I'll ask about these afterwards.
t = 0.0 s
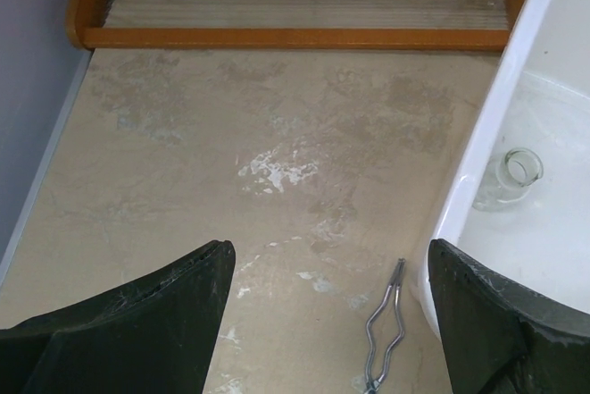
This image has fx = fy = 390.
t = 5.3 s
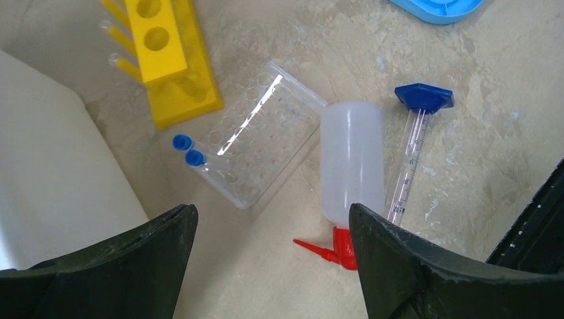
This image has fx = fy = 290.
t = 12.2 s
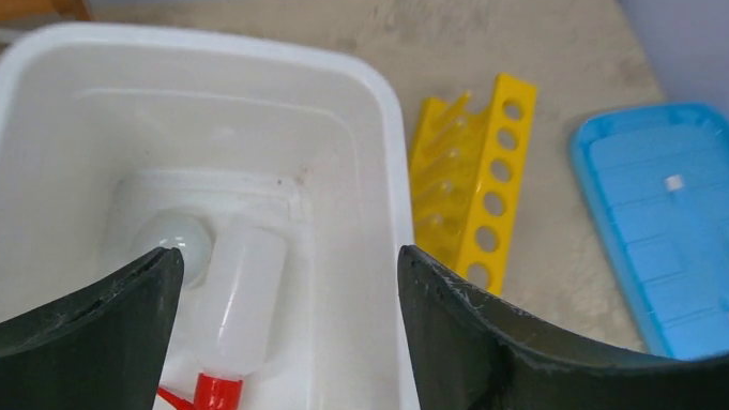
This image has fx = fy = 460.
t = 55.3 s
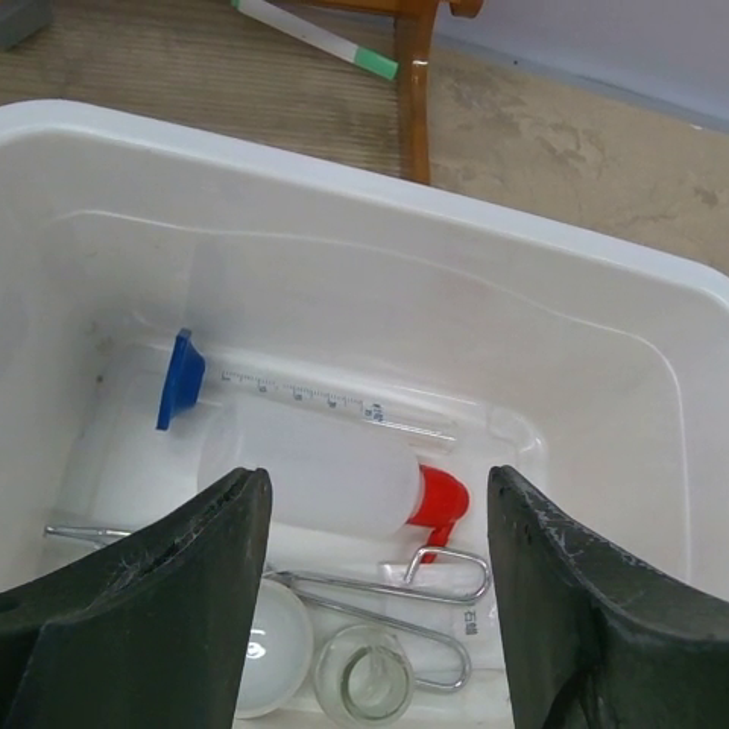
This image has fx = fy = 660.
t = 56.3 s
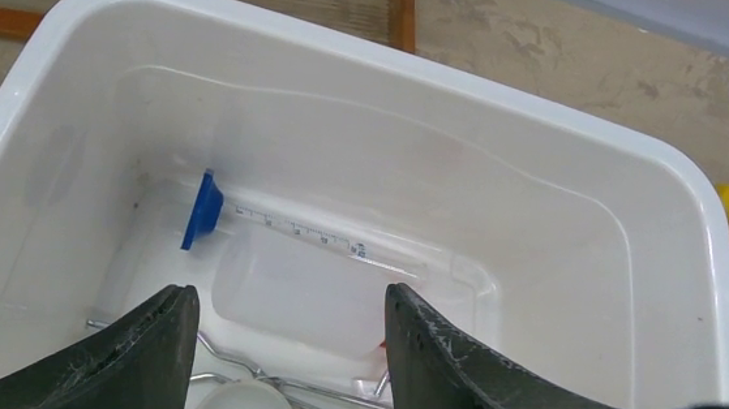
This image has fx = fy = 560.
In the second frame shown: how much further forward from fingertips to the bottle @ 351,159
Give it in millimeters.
Along the tool axis, the bottle @ 351,159 sits beyond the tool tip by 88 millimeters.

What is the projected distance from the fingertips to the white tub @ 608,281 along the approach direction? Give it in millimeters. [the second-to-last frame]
The white tub @ 608,281 lies ahead of the gripper tips, along the gripper axis, by 131 millimeters.

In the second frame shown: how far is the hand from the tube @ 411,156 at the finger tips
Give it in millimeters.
The straight-line distance between the gripper tips and the tube @ 411,156 is 178 millimeters.

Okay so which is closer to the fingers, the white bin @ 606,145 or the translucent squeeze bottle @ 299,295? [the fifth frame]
Out of the white bin @ 606,145 and the translucent squeeze bottle @ 299,295, the TCP is closer to the white bin.

